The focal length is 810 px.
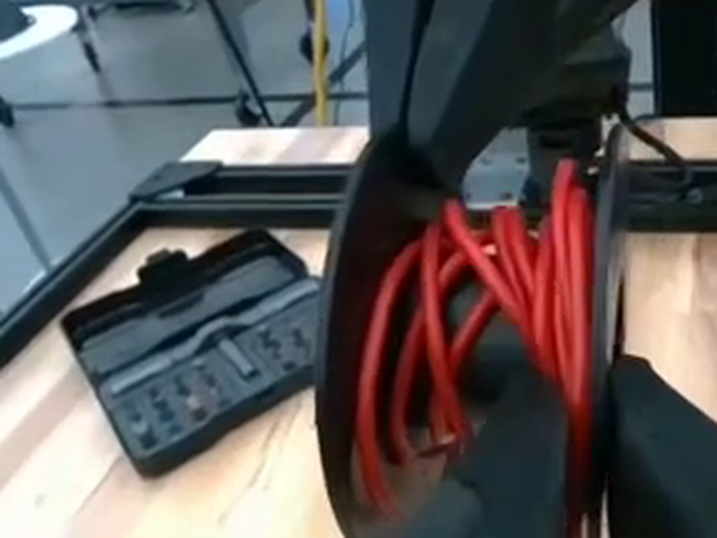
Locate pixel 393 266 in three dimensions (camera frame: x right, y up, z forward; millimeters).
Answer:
(6, 0, 123)

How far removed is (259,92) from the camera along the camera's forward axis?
3042mm

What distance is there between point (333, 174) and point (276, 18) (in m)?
3.144

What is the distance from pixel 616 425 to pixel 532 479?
2.6 cm

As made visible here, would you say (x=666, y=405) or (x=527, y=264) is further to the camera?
(x=527, y=264)

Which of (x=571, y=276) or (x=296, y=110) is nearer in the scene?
(x=571, y=276)

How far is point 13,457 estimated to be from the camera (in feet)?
1.786

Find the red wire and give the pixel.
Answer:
(561, 281)

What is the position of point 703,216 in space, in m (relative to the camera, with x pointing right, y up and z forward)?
(0.249, 0.038, 0.550)

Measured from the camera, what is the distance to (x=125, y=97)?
347.5 centimetres

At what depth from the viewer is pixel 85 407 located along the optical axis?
22.32 inches

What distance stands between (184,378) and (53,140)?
2.946m

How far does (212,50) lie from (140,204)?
312.4cm

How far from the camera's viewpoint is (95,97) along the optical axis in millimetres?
3557

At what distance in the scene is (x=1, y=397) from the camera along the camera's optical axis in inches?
23.56

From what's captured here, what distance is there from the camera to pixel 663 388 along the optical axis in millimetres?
90

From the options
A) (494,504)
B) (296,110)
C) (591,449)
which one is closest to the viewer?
(494,504)

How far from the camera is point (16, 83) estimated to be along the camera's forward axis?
3.920 m
